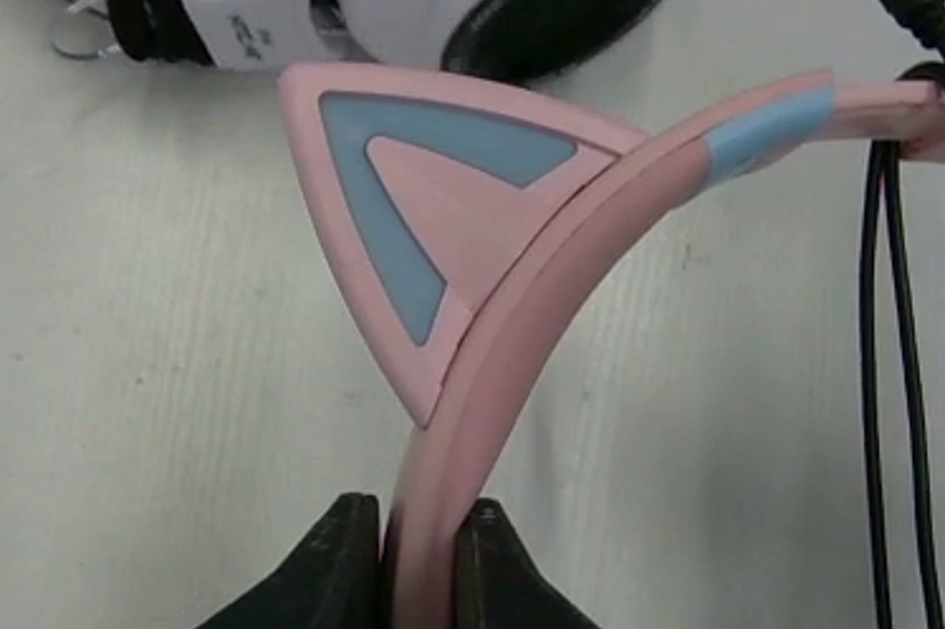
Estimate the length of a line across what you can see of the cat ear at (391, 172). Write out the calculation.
True size ≈ 4.1 cm
Edge pixels: (282, 89), (511, 264)
Size in pixels = sqrt((511 - 282)^2 + (264 - 89)^2) = 288 px
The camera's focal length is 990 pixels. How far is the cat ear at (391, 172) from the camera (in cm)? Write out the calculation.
Depth = focal length * true size / size in pixels = 990 * 4.1 / 288 = 14.1 cm
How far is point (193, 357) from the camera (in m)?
0.260
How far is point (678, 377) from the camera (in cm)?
28.6
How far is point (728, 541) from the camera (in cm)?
28.2
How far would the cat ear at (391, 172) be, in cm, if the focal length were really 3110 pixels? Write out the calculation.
Depth = focal length * true size / size in pixels = 3110 * 4.1 / 288 = 44.3 cm
